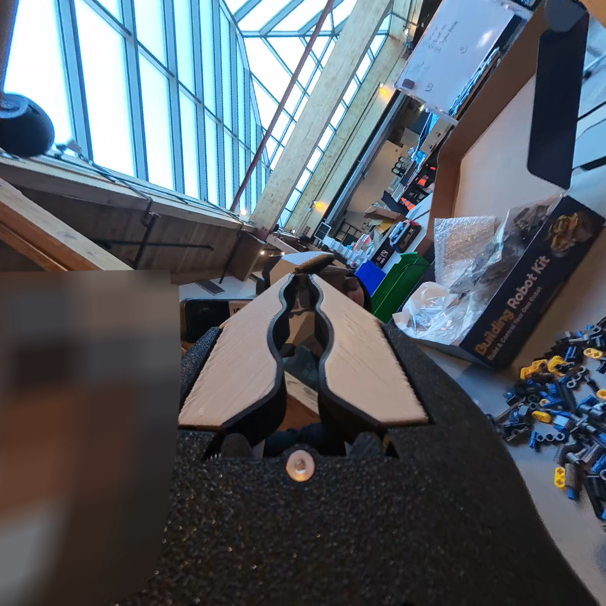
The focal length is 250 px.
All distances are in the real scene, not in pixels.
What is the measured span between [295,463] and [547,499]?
276 mm

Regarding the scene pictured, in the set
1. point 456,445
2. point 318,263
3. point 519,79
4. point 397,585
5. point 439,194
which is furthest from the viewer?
point 439,194

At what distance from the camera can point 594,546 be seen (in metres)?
0.166

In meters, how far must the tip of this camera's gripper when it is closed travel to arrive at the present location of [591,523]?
0.257

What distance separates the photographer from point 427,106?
2465 mm

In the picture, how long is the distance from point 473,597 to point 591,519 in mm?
244

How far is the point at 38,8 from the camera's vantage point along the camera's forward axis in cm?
249.8

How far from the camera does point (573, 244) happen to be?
305mm

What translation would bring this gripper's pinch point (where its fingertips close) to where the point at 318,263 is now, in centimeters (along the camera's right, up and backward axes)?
(1.0, 1.1, -0.8)

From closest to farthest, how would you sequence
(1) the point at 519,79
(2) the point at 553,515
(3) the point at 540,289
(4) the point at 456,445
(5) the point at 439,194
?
(4) the point at 456,445 < (2) the point at 553,515 < (3) the point at 540,289 < (1) the point at 519,79 < (5) the point at 439,194

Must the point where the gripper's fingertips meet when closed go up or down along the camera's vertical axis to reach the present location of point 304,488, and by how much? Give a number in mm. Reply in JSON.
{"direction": "down", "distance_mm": 51}

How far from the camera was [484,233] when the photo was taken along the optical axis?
1.512 ft

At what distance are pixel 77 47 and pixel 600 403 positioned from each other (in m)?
4.834

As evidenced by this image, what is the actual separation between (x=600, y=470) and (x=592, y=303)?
17.0cm

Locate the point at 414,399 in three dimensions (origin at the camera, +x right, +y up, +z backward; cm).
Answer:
(3.0, -2.6, -6.9)

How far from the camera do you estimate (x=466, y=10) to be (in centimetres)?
226.7

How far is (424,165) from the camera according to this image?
3626 millimetres

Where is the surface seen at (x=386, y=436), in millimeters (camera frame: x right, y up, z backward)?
(20, -32, -62)

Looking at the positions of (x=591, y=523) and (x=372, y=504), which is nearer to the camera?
(x=372, y=504)

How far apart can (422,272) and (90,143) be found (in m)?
4.289

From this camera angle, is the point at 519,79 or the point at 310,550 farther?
the point at 519,79

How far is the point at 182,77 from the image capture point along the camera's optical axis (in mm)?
4535

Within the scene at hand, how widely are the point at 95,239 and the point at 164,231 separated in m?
1.009

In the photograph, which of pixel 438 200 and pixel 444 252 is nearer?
pixel 444 252

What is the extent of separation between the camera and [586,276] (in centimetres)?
28.8

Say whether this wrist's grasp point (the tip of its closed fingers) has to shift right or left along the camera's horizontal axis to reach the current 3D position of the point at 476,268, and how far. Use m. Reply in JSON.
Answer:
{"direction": "right", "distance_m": 0.244}

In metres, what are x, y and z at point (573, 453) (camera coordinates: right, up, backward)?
(0.211, -0.118, -0.199)
